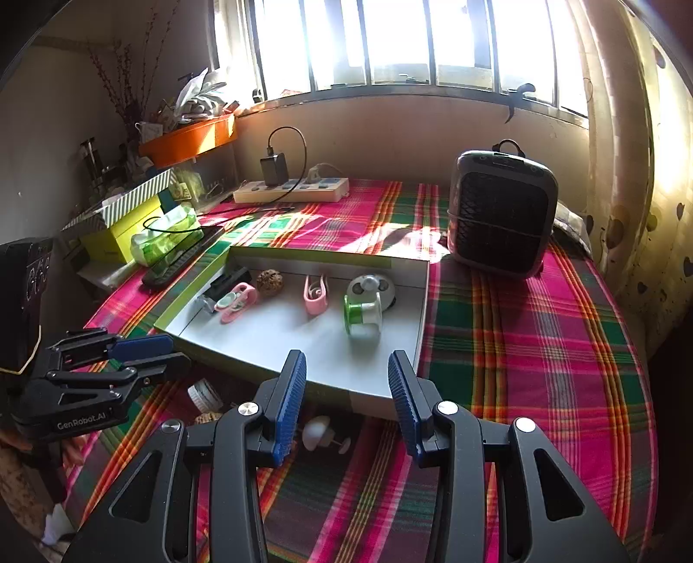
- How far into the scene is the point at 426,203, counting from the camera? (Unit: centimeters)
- It's about 43.5 cm away.
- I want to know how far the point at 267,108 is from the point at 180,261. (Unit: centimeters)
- The distance is about 46.4 cm.
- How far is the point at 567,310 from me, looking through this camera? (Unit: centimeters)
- It's about 21.6 cm away.
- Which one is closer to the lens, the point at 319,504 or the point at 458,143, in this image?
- The point at 319,504 sits closer.
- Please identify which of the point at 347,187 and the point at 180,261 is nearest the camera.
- The point at 180,261 is closer to the camera.
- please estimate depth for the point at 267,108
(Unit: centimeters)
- It's roughly 54.8 cm from the lens.
